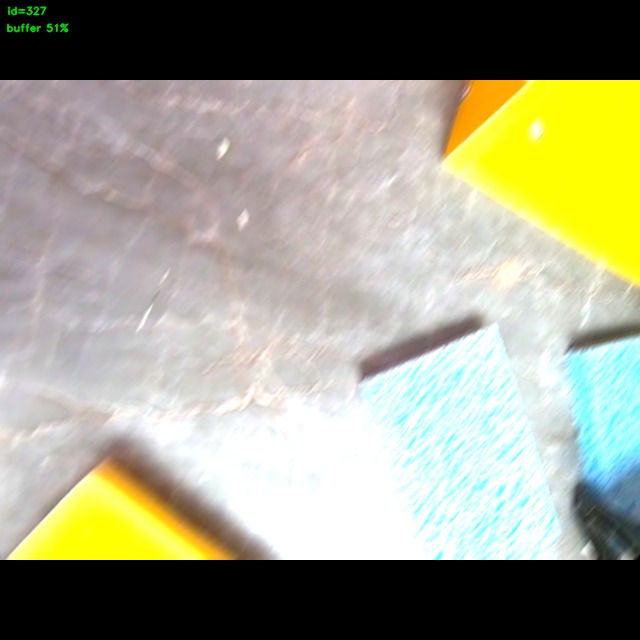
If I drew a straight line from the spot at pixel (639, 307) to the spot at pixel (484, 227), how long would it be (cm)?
around 12.8 cm
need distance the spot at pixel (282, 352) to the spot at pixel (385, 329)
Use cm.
around 5.3 cm
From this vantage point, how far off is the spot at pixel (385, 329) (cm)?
around 22.9 cm
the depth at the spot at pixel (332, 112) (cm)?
around 23.3 cm
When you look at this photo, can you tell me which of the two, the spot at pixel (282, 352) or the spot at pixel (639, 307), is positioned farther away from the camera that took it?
the spot at pixel (639, 307)
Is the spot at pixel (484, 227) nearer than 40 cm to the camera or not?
yep
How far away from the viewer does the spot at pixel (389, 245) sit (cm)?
around 23.4 cm
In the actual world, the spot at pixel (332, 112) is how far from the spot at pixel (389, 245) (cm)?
around 6.4 cm
